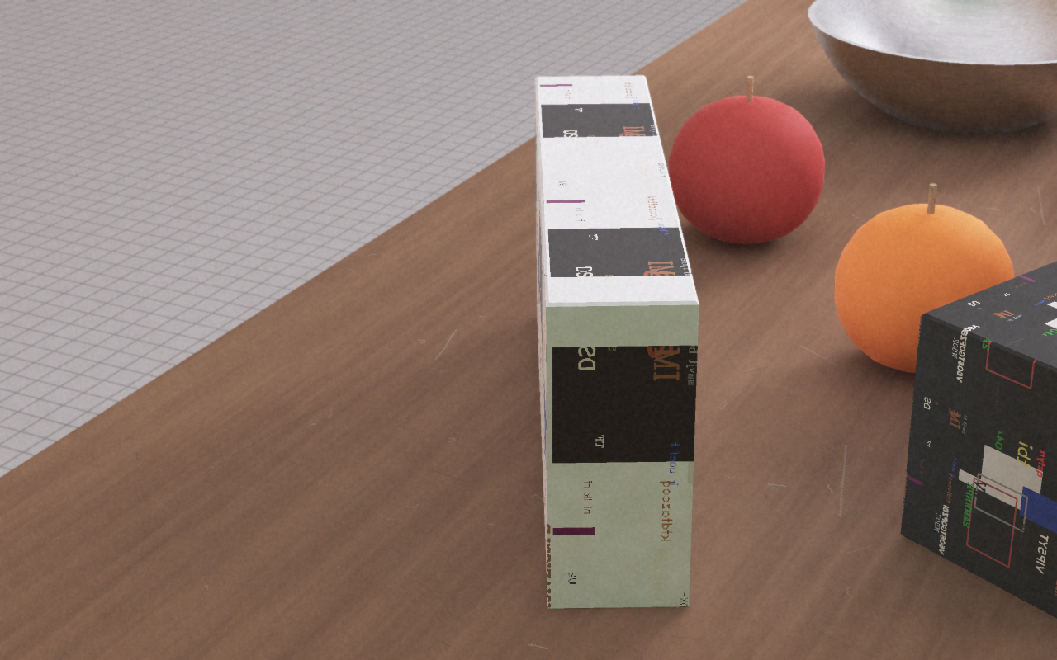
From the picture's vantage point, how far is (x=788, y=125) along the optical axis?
711 millimetres

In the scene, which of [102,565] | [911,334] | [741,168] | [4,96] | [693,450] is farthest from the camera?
[4,96]

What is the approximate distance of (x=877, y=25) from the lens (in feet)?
3.061

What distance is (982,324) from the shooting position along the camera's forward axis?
1.621 ft

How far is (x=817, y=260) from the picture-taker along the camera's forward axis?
723 mm

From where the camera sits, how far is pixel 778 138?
2.317ft

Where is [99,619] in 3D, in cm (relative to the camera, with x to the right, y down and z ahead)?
(-11.9, 8.0, 49.7)

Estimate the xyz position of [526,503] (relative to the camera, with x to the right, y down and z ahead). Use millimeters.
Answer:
(-1, 53, 552)

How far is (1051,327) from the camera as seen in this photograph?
492 mm

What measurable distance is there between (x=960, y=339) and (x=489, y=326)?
221 millimetres

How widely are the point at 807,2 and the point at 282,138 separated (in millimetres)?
1825

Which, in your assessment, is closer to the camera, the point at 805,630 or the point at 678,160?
the point at 805,630

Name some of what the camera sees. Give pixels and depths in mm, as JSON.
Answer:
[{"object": "box", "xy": [613, 350], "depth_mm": 465}]

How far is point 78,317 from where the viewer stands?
221.4 cm

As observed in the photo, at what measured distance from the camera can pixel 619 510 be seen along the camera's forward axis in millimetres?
485

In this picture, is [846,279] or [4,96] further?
[4,96]

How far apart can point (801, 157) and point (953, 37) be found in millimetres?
271

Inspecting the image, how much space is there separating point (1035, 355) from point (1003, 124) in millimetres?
392
